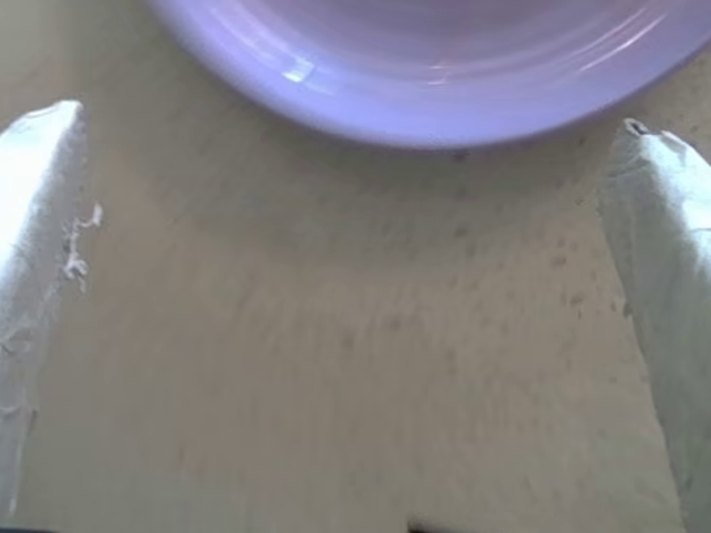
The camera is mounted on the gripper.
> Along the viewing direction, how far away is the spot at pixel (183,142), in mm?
273
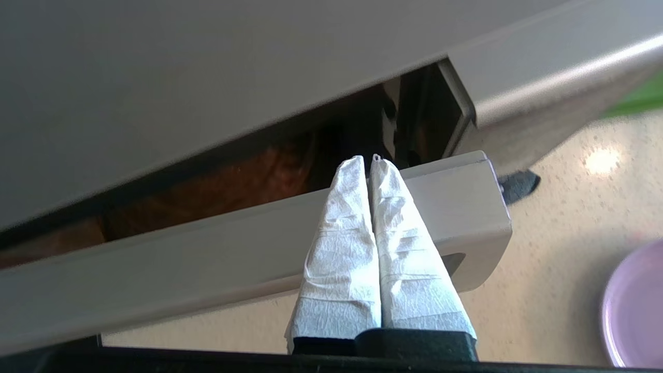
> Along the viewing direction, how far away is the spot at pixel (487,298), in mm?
354
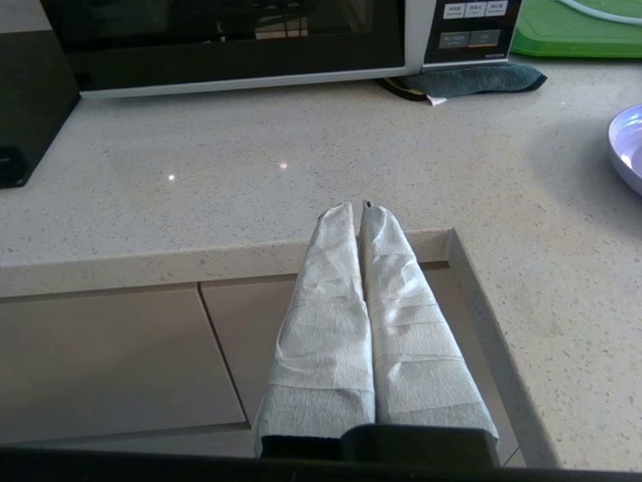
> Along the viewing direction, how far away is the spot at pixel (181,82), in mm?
469
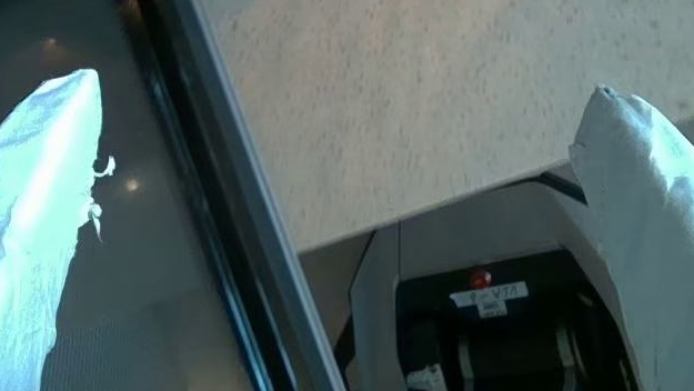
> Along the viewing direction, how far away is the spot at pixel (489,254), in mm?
1099
